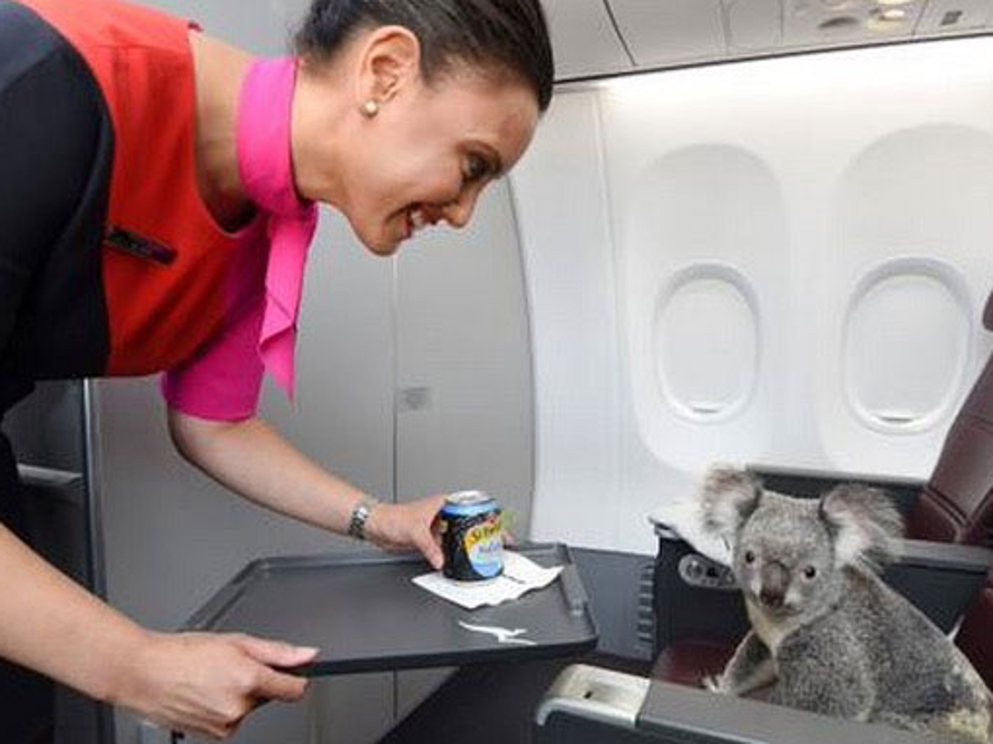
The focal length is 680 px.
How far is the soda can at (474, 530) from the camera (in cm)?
91.7
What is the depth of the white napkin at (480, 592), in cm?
90.2
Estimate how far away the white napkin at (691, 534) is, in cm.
149.1
